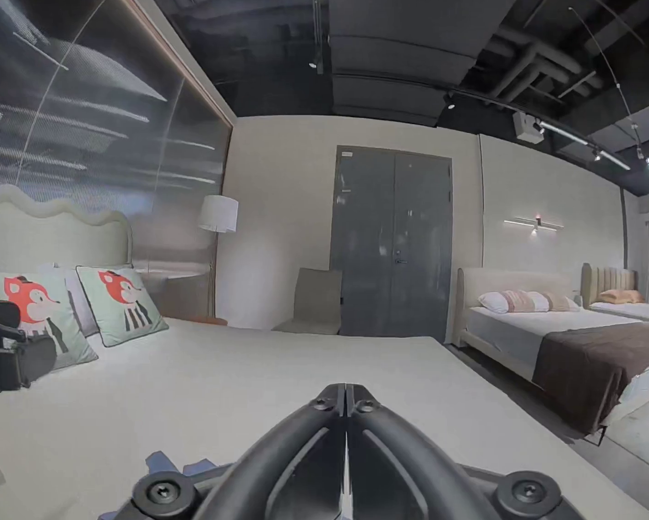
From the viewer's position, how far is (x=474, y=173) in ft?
9.50

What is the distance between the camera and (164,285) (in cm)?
202.4

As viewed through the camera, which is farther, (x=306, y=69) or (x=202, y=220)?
(x=306, y=69)

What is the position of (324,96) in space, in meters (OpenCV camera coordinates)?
(-0.040, -2.141, 3.009)

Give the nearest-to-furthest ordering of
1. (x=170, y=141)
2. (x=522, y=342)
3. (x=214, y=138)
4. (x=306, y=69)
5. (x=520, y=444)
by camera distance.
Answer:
(x=520, y=444) → (x=522, y=342) → (x=170, y=141) → (x=214, y=138) → (x=306, y=69)

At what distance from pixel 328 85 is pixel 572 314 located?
4.08 meters

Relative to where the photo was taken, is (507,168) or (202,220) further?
(507,168)

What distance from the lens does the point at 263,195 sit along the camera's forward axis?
299.3 cm

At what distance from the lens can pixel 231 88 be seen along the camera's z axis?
311.6 cm

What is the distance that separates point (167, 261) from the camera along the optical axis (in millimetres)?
2085

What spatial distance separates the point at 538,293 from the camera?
7.749ft

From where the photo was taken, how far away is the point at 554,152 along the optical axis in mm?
2808

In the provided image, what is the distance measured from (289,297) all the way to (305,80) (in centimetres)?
287.3

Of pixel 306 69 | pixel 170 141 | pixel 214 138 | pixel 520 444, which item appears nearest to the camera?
pixel 520 444

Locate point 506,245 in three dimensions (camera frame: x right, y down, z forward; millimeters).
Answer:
(2319, -214, 2799)

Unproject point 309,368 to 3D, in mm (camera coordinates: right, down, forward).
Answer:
(-60, 388, 880)

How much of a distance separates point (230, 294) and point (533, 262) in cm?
393.6

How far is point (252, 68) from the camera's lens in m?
3.10

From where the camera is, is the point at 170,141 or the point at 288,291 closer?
the point at 170,141

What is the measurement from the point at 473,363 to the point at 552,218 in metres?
2.55

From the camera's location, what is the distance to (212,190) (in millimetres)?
2830

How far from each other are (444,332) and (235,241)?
8.999 feet

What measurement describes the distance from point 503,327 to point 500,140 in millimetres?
2664
